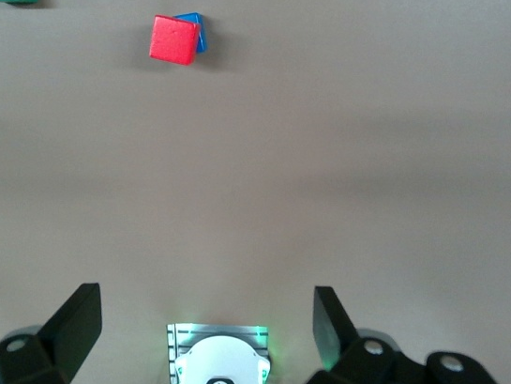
**Question:** The red block located at (x=174, y=37) width in centimeters? Just the number.
**Answer:** 5.3

